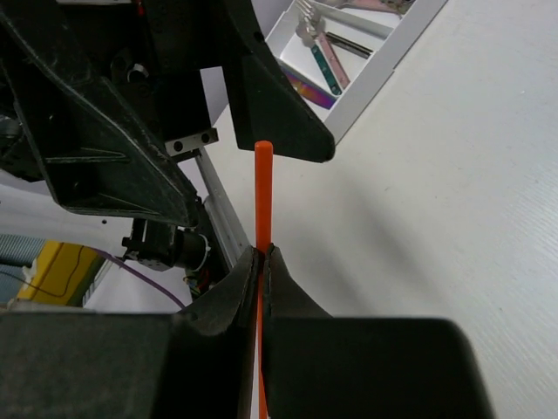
Prompt: depth from camera for the spot at pixel (39, 235)
Give it in millimeters. Format: JSON
Response: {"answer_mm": 429}

Prompt: How much extra distance from the camera does the spot at pixel (23, 154) have compared with the spot at pixel (308, 129)? Give it in millimeters. Format: JSON
Response: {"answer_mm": 73}

Prompt: Compared with the spot at pixel (378, 276), is the spot at pixel (418, 371) farther from the camera? Format: JSON
Response: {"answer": false}

Prompt: Tell me whether the spot at pixel (522, 52) is closer to the camera than the spot at pixel (247, 309). Format: JSON
Response: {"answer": false}

